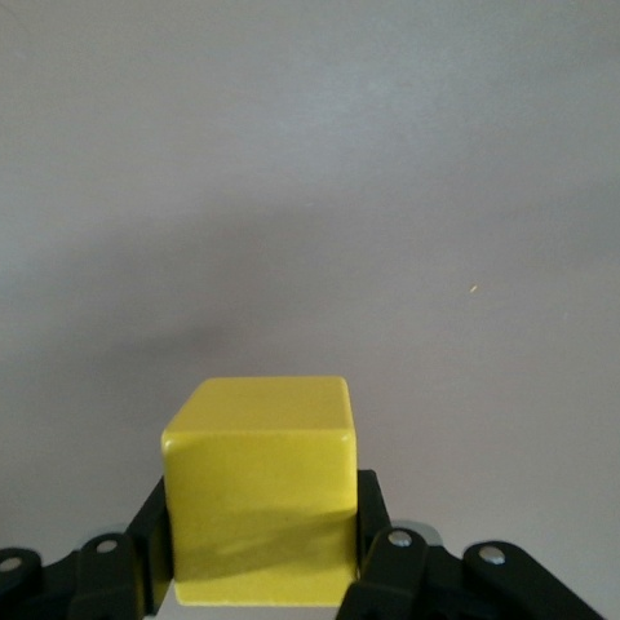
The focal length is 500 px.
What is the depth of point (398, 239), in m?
0.39
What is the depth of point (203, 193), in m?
0.37
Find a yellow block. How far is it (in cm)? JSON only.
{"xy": [260, 451], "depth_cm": 13.0}
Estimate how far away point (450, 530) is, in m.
0.46
